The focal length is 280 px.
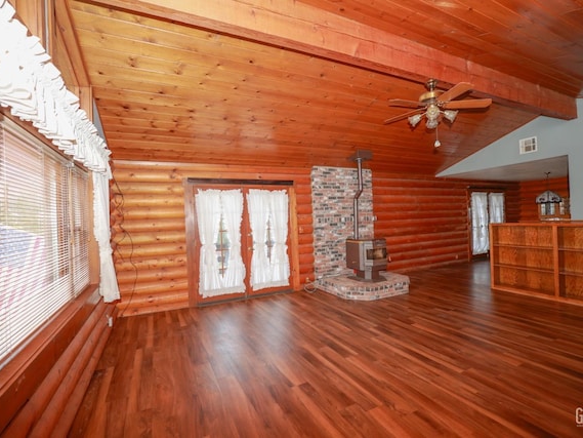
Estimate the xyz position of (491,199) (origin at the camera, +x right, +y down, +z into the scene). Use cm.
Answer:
(634, -62, 901)

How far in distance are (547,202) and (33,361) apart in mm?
9778

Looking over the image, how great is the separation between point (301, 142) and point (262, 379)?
3759 mm

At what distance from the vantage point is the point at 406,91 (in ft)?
13.6

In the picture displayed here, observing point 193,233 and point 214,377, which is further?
point 193,233

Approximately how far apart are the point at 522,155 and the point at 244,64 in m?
6.19

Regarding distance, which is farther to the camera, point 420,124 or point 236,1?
point 420,124

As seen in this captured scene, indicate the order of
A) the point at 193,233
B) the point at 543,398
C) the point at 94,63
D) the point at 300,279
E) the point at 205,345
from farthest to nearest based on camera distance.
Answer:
the point at 300,279 > the point at 193,233 > the point at 205,345 > the point at 94,63 > the point at 543,398

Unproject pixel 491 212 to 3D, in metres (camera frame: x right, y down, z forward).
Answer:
(6.33, -0.20, 8.99)

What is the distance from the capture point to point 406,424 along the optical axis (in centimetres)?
198

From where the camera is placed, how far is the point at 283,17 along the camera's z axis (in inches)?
96.7

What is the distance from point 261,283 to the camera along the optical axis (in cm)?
554

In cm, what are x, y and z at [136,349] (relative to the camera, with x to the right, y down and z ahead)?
(-183, 153, 328)

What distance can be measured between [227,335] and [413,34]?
4.10 metres

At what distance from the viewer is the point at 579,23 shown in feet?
9.13

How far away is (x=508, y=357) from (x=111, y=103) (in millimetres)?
5194

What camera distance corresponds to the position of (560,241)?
4.56 m

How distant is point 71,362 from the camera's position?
224cm

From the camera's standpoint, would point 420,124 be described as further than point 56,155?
Yes

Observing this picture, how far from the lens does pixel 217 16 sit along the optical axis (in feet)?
7.22

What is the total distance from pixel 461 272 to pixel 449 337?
4.25m

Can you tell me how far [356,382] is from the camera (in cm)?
250

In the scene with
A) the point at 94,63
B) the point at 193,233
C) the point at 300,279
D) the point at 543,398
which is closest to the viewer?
the point at 543,398
